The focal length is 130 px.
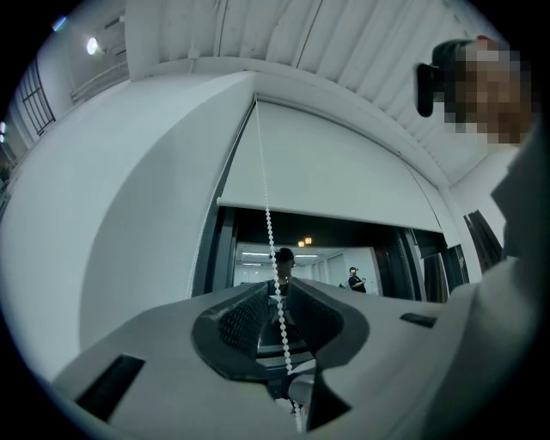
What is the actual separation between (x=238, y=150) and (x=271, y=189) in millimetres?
207

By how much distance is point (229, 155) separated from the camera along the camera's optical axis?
404mm

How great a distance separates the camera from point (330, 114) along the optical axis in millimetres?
881

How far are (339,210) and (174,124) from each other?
0.431 m

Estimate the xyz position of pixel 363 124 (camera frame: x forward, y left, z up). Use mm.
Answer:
(925, -842, 896)

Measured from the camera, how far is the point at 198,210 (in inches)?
9.49

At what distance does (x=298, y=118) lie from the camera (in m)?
0.739

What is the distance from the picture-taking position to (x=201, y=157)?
0.220 m

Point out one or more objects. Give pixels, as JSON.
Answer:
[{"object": "chain", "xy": [268, 223]}]

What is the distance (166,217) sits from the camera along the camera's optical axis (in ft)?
0.463

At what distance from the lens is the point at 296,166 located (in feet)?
1.445

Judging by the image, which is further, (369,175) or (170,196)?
(369,175)

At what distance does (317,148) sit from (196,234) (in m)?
0.604

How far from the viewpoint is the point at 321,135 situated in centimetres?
66.2

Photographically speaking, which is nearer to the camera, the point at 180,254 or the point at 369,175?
the point at 180,254

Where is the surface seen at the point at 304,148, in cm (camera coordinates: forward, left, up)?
(52.4, -13.0, 31.0)

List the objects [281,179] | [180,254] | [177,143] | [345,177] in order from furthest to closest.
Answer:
[345,177]
[281,179]
[180,254]
[177,143]

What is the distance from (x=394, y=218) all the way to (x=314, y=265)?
124.41 inches
